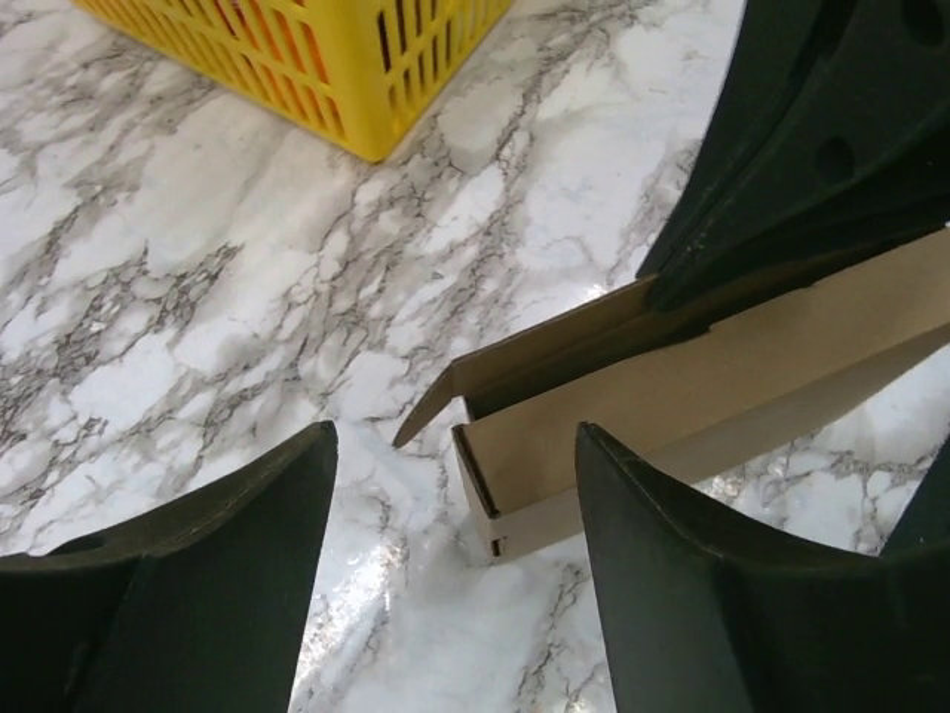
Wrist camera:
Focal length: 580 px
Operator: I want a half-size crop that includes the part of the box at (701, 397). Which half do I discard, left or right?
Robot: left
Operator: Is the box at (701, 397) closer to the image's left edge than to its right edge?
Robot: no
